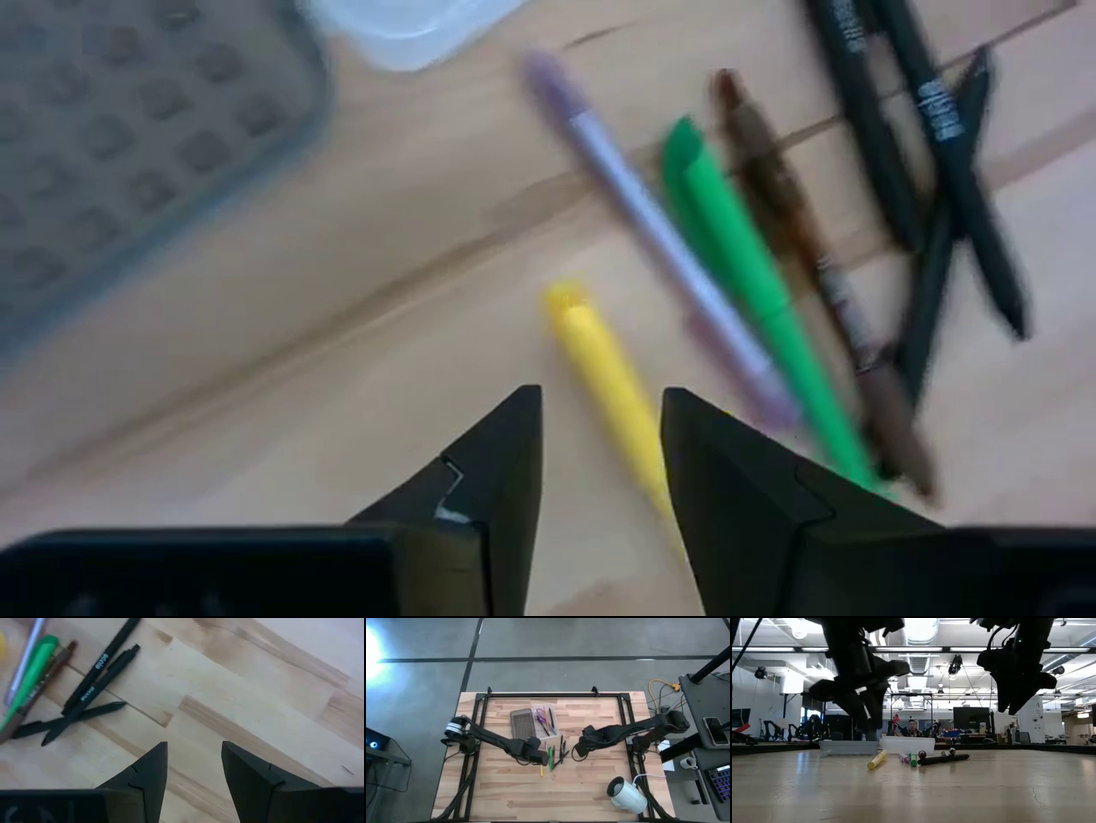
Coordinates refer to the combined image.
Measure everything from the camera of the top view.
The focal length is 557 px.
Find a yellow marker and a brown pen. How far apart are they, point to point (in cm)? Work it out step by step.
Yellow marker: pixel (609, 394), depth ≈ 15.3 cm
Brown pen: pixel (822, 282), depth ≈ 16.6 cm
Difference in the image plane ≈ 7.3 cm
Depth difference = 16.6 - 15.3 = 1.3 cm
Distance = √(difference in the image plane² + depth difference²) = √(7.3² + 1.3²) = 7.4 cm
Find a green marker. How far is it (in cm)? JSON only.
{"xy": [753, 282], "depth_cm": 16.0}
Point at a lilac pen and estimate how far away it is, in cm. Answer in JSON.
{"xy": [659, 244], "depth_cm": 16.1}
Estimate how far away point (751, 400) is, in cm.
16.5
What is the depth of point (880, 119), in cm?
17.0
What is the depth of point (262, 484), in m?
0.147
